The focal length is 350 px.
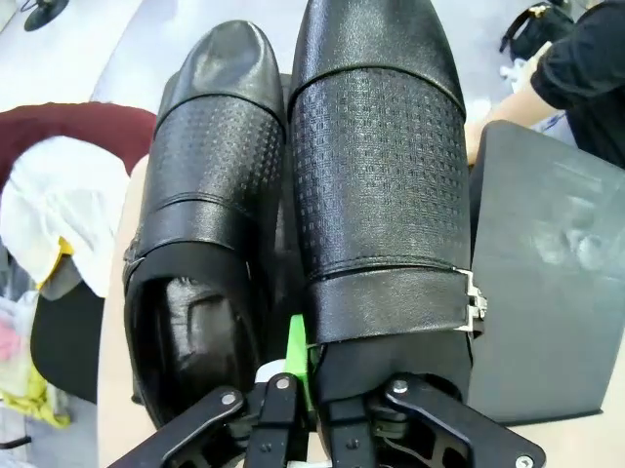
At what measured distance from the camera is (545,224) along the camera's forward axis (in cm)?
24.7

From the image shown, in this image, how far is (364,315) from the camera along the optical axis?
102 mm

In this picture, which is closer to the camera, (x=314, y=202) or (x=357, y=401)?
(x=357, y=401)

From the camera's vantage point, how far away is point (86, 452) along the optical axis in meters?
0.971

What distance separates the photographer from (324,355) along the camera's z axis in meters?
0.106

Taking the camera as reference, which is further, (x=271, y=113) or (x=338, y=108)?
(x=271, y=113)

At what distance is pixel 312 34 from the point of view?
12.1 centimetres

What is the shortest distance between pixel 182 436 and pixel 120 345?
257mm

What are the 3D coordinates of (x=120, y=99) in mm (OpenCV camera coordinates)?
(-886, -642, 1375)

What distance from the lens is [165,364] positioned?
17.6 centimetres

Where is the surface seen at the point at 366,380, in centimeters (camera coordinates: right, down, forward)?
(1.5, 4.1, 9.8)

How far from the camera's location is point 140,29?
58.29 inches

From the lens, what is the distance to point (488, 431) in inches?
2.88

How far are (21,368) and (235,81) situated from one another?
4.192 ft

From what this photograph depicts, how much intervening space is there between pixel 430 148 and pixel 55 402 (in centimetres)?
136.0

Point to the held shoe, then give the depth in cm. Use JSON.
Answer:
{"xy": [381, 166], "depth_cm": 10.9}

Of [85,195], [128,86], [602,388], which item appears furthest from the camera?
[128,86]

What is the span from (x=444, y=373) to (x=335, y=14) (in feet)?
0.434
